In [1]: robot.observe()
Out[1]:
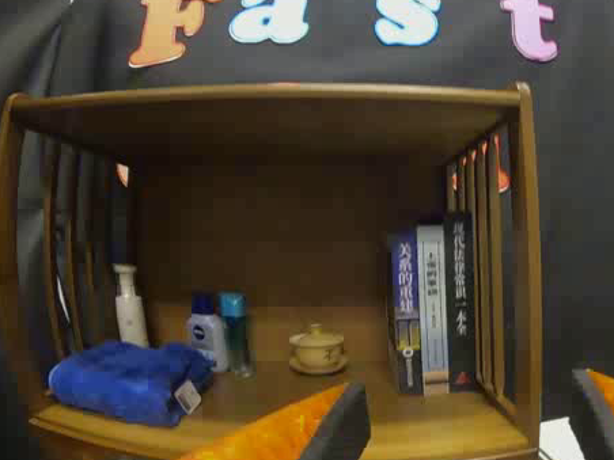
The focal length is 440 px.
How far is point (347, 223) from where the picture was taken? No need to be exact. roughly 768 mm
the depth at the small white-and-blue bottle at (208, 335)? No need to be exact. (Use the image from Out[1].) roughly 696 mm
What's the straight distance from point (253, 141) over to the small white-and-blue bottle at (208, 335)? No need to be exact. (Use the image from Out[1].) roughly 350 mm
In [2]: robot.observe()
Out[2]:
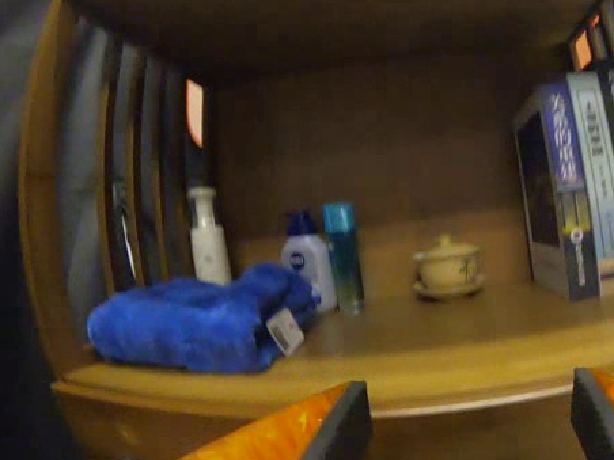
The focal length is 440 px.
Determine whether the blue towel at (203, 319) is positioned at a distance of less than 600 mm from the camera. yes
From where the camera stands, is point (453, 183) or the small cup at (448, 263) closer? the small cup at (448, 263)
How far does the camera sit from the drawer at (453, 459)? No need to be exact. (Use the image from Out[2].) roughly 225 mm
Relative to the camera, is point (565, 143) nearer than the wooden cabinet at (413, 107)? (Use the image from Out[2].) yes
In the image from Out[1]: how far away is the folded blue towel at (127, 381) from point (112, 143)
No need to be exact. roughly 364 mm
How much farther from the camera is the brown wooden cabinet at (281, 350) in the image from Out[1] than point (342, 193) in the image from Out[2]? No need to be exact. 129 mm
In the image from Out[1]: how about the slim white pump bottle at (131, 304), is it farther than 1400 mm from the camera no
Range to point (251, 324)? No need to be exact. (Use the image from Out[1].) roughly 781 mm
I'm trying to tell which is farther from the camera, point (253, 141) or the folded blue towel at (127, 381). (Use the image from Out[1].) point (253, 141)
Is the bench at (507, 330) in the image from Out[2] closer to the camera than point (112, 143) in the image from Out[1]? yes
